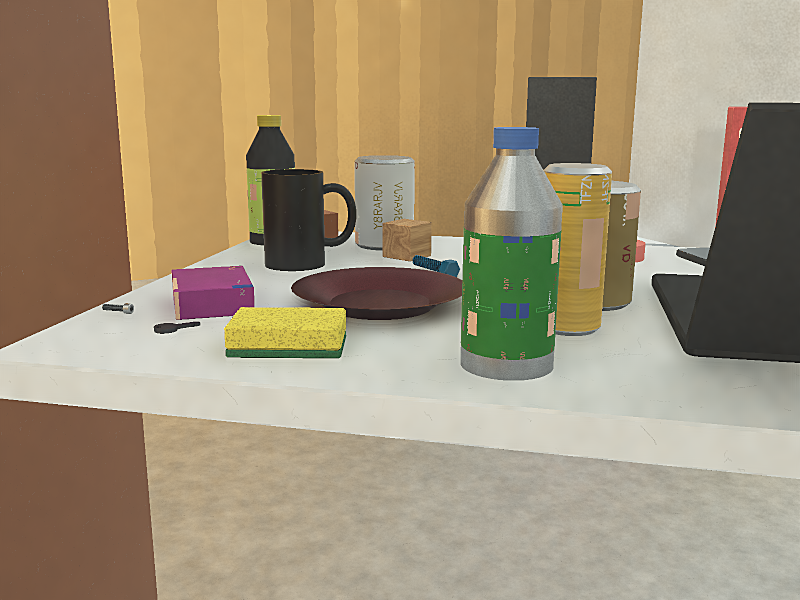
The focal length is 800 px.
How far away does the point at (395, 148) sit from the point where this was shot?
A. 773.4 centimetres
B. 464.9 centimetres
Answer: B
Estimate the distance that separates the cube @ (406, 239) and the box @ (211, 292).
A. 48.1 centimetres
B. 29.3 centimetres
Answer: B
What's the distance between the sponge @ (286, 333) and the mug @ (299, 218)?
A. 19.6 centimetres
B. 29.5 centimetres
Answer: B
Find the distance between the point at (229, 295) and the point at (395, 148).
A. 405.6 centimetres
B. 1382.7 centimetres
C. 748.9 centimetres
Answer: A
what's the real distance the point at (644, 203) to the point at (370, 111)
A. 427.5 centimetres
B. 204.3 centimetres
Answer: B
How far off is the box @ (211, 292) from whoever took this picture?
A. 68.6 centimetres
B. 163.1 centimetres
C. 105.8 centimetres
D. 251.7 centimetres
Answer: A
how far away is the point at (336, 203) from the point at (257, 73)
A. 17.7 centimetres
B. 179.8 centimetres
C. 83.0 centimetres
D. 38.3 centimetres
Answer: C
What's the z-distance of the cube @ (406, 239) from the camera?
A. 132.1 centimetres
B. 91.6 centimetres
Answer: B
